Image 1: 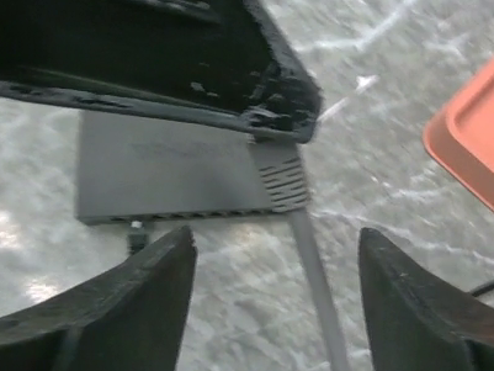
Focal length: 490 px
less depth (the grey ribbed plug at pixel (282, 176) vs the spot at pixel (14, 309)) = The grey ribbed plug at pixel (282, 176).
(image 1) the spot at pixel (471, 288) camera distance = 37 centimetres.
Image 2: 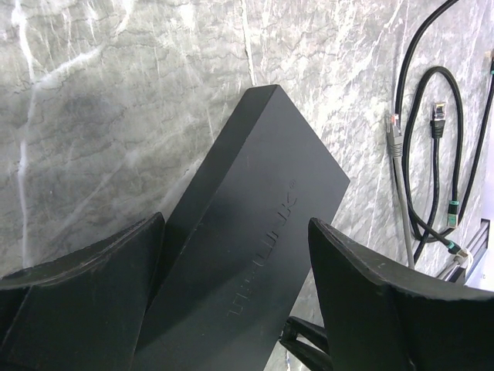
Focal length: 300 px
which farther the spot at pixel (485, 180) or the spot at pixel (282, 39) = The spot at pixel (485, 180).
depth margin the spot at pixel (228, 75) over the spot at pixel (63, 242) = 4 centimetres.
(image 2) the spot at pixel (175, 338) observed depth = 14 centimetres.
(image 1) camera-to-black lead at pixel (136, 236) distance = 37 centimetres.
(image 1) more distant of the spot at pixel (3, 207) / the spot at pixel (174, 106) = The spot at pixel (3, 207).
